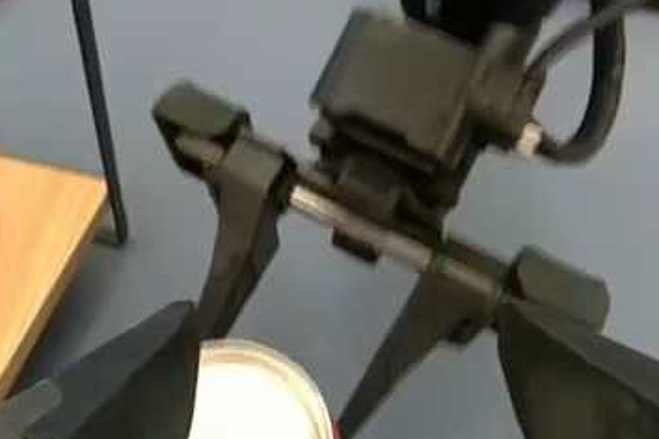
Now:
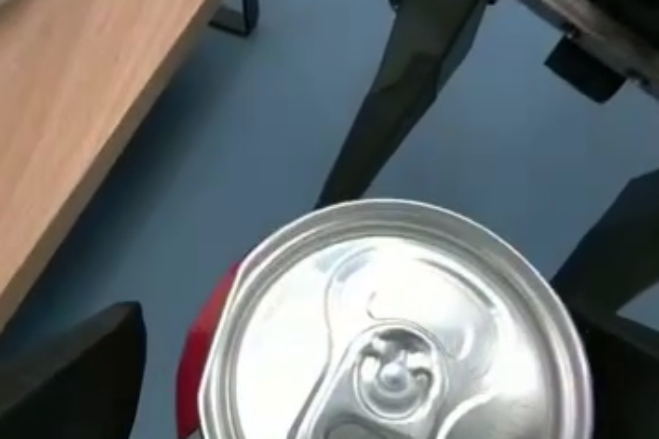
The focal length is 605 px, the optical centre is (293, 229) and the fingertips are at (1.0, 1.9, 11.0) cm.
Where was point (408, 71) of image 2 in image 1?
[229, 265]
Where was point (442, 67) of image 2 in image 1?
[253, 260]
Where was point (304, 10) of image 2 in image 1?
[163, 225]
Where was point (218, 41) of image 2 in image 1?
[100, 254]
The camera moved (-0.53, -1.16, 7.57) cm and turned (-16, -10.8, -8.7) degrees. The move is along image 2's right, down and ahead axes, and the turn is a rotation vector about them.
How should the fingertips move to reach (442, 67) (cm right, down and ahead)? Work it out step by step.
In image 1: (253, 260)
Lens distortion: small
With the camera's turn undone = (253, 260) rotated by (16, 10.8, 8.7) degrees = (377, 91)
Parallax in x = 377 - 442 = -65 px
Pixels from centre = 377 - 293 = 84 px
Depth = (focal length * move right - pixels from centre * move ahead) / parallax = (605 * (-0.53) - 84 * 7.57) / (-65) = (-320.65 - 635.88) / (-65) = -956.53 / (-65) = 14.7 cm
Right of the camera = (x - centre x) * depth / focal length = (442 - 293) * 14.7 / 605 = 3.6 cm
Down from the camera = (y - centre y) * depth / focal length = (67 - 229) * 14.7 / 605 = -3.9 cm
Offset = (right, down, depth) - fingertips = (3.6, -3.9, 14.7) - (1.0, 1.9, 11.0) = (2.6, -5.8, 3.7) cm
Would the fingertips close on that exact spot? no
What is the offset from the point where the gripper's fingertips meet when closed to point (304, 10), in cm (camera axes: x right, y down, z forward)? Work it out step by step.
In image 1: (163, 225)
Lens distortion: small, but there's too little parallax to triangulate reliably
Estimated depth: about 27.6 cm
Right of the camera = (x - centre x) * depth / focal length = (304 - 293) * 27.6 / 605 = 0.5 cm
Down from the camera = (y - centre y) * depth / focal length = (10 - 229) * 27.6 / 605 = -10.0 cm
Offset = (right, down, depth) - fingertips = (0.5, -10.0, 27.6) - (1.0, 1.9, 11.0) = (-0.5, -11.9, 16.6) cm
Would the fingertips close on that exact spot? no
